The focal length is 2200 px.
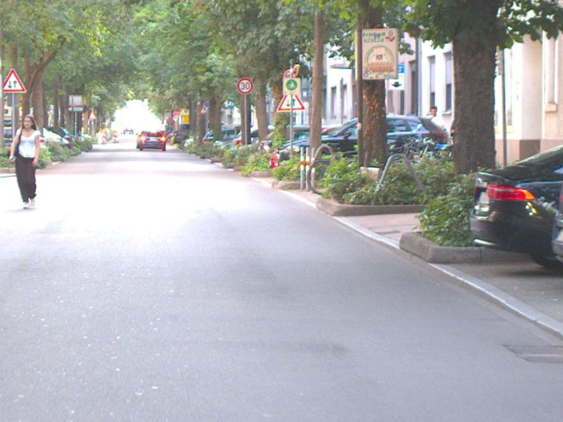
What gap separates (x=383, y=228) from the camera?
1324 inches

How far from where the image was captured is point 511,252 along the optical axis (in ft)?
71.9

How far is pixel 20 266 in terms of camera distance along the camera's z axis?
25.2 m

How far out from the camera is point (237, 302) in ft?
66.2

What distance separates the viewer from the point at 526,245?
72.1 feet

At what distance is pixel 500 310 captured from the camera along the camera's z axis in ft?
65.5

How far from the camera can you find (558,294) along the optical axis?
2062 cm

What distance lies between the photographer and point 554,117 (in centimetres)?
5361

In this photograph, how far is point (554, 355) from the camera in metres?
16.3
